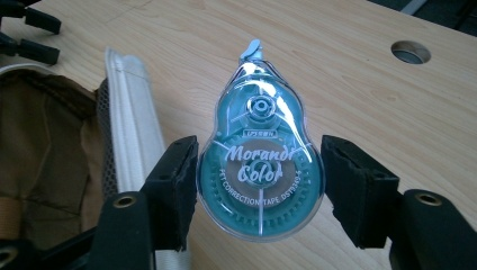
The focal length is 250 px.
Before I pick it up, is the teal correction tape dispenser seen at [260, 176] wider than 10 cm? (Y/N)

N.

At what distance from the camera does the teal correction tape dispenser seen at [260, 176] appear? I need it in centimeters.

8.0 cm.

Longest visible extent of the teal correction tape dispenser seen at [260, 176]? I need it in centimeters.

5.8 cm.

